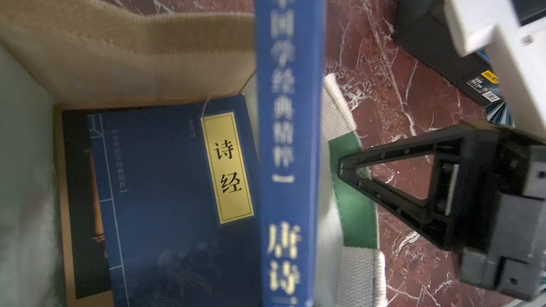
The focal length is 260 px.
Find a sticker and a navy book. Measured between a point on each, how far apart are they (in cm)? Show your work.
Sticker: pixel (231, 187), depth ≈ 23.3 cm
Navy book: pixel (175, 157), depth ≈ 22.5 cm
Gap in the image plane ≈ 5.4 cm
Depth gap = 23.3 - 22.5 = 0.8 cm
Total distance = √(gap in the image plane² + depth gap²) = √(5.4² + 0.8²) = 5.5 cm
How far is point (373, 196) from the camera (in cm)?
17.2
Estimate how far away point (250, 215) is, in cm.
23.4
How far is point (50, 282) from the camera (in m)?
0.19
